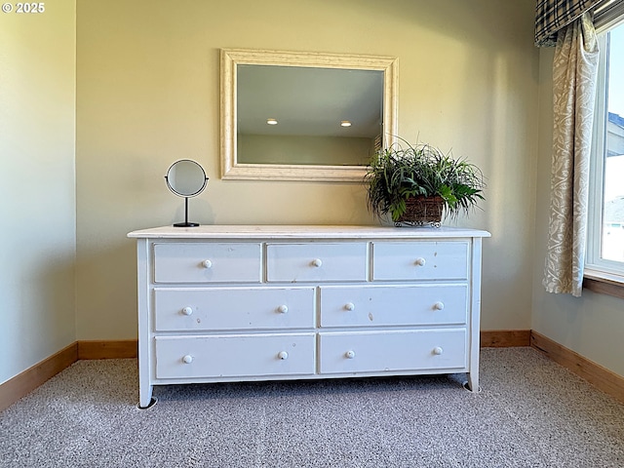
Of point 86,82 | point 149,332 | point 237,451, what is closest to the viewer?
point 237,451

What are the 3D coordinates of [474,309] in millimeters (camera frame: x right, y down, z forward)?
(811, 378, 1712)

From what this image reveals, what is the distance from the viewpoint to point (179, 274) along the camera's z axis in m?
1.55

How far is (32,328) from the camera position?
174 centimetres

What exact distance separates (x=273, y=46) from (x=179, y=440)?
210 cm

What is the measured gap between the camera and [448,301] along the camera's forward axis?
1692mm

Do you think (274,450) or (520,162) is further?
(520,162)

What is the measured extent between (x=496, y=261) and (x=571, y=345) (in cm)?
61

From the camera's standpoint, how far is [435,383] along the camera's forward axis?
71.1 inches

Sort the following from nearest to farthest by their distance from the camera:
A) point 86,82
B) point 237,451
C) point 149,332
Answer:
point 237,451
point 149,332
point 86,82

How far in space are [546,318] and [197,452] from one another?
213 centimetres

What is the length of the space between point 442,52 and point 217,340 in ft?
7.09

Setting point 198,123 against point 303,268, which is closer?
point 303,268

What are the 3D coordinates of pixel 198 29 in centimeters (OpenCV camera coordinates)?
(-68, -122, 204)

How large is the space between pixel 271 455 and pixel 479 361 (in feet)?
4.14

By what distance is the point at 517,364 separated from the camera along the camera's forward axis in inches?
79.7

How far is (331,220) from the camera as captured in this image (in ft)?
7.14

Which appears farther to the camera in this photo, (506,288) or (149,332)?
(506,288)

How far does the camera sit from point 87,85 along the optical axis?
6.57 ft

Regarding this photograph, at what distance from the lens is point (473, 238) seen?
1691 millimetres

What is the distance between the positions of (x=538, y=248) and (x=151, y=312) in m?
2.33

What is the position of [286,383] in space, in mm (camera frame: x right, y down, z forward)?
(-136, 789, 1807)

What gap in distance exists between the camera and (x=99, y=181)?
6.68ft
